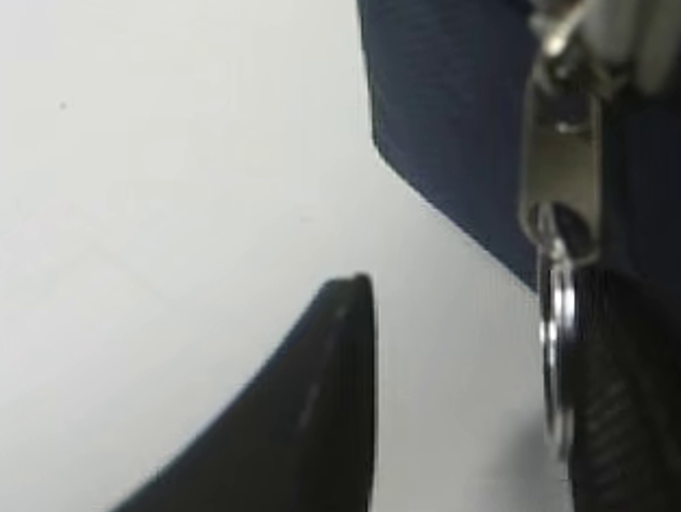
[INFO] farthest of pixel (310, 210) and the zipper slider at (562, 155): Pixel (310, 210).
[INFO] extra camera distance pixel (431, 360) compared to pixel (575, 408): 7.8 cm.
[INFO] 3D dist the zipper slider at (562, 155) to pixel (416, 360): 9.8 cm.
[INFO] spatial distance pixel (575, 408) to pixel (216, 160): 13.1 cm.
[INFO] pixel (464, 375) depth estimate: 18.9 cm.
